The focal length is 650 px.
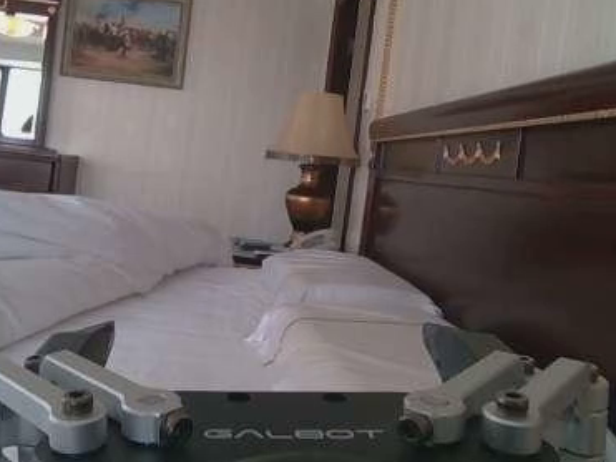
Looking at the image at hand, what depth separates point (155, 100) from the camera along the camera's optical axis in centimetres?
412.6

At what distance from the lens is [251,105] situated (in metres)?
4.221

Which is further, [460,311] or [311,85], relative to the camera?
[311,85]

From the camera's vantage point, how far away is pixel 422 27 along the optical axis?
7.521 ft

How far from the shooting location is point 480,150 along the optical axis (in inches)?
62.01

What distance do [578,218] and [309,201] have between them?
186.6 centimetres

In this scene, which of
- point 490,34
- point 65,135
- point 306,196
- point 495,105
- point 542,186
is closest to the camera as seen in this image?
point 542,186

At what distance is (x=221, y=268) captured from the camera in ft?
7.723

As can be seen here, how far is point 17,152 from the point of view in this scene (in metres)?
3.583

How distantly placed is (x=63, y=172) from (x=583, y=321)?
3284mm

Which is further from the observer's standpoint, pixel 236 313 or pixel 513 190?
pixel 236 313

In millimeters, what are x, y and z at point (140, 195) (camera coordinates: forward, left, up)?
(4164, 1097, 232)

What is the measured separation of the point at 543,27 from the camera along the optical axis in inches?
56.24

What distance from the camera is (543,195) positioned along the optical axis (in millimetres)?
1285

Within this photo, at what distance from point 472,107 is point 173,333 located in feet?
2.963

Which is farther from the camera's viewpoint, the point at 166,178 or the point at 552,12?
the point at 166,178

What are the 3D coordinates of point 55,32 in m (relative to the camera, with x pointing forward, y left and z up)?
(3.978, 1.626, 1.280)

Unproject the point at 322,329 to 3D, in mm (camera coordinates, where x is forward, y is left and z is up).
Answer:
(1219, -25, -180)

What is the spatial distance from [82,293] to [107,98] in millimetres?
2959

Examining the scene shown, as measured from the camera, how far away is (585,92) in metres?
1.157

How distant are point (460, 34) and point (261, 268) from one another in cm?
103.5

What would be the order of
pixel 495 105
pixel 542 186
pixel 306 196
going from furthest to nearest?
pixel 306 196 > pixel 495 105 > pixel 542 186

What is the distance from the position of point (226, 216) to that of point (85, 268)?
9.279 ft
